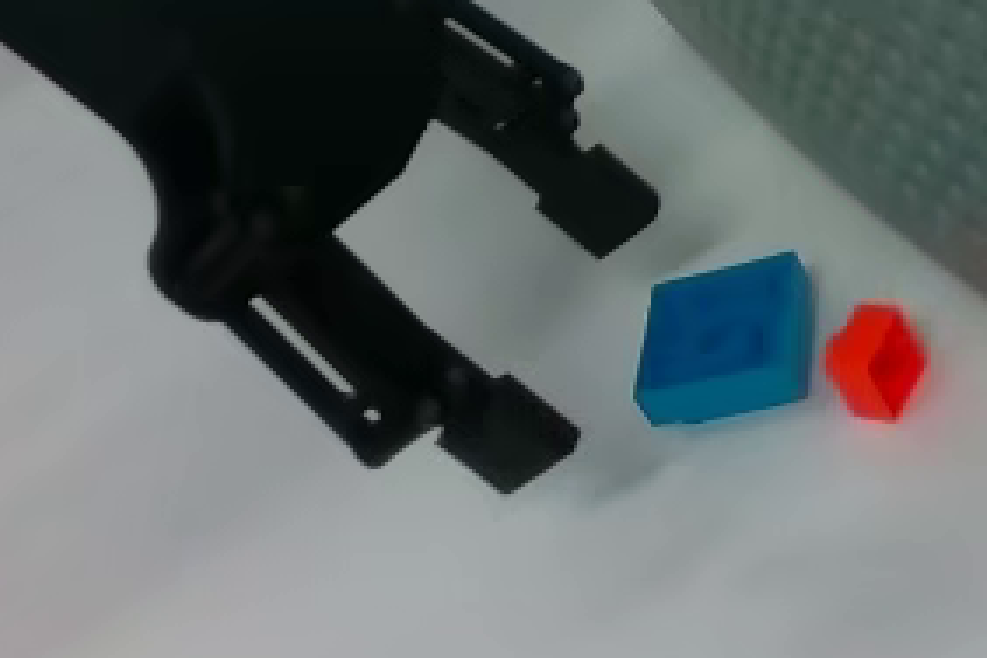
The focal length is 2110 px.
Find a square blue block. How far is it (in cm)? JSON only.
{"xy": [733, 334], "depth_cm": 41.1}
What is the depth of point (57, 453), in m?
0.494
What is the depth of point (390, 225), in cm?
50.4
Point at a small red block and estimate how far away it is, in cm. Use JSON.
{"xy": [880, 362], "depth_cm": 38.3}
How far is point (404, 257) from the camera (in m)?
0.493
